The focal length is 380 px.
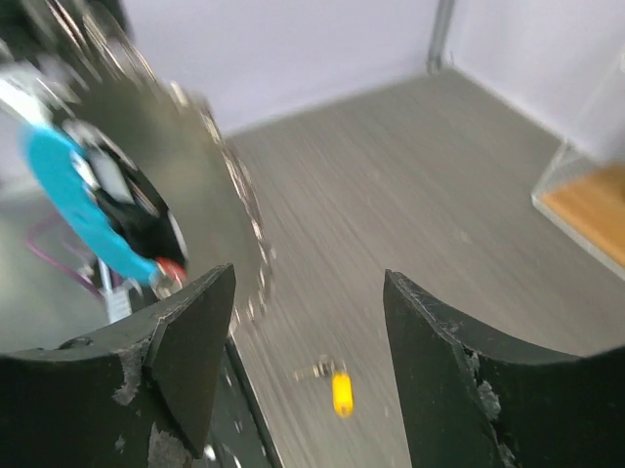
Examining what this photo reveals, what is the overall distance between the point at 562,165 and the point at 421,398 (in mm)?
733

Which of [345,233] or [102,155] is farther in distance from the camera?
[345,233]

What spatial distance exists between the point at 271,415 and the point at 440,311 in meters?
0.390

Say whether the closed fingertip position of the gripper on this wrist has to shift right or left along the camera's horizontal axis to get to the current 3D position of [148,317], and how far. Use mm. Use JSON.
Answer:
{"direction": "left", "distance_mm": 38}

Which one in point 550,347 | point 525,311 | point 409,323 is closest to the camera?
point 409,323

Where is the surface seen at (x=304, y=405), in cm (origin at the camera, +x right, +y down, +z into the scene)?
(-1.1, 19.8, 43.8)

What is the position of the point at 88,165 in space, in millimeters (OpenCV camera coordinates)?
(-106, -32, 178)

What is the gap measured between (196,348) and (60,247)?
61.0cm

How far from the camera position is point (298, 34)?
2.506ft

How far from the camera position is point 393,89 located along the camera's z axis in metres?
0.851

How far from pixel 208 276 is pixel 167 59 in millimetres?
685

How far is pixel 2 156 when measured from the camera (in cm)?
66.7

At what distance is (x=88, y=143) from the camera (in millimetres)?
169

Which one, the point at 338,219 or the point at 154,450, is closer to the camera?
the point at 154,450

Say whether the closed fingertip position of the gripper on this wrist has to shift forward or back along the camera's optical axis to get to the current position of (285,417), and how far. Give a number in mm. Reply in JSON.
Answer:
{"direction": "forward", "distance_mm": 281}

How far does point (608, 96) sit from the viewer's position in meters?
0.642

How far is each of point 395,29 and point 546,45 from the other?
0.312 m

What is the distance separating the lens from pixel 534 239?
57.5 centimetres

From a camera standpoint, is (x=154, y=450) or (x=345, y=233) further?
(x=345, y=233)

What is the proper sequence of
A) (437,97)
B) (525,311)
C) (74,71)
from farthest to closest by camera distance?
(437,97), (525,311), (74,71)

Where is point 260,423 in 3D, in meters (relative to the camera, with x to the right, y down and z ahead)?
(-0.060, 0.214, 0.427)

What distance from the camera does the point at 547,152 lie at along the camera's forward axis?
70.0 cm

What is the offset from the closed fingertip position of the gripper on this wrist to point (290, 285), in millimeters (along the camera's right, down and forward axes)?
(-30, 55, 391)

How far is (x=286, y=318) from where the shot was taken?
508mm

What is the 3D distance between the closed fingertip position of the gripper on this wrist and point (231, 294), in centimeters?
3.0

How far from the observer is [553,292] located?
0.517 meters

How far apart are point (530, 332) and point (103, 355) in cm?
53.3
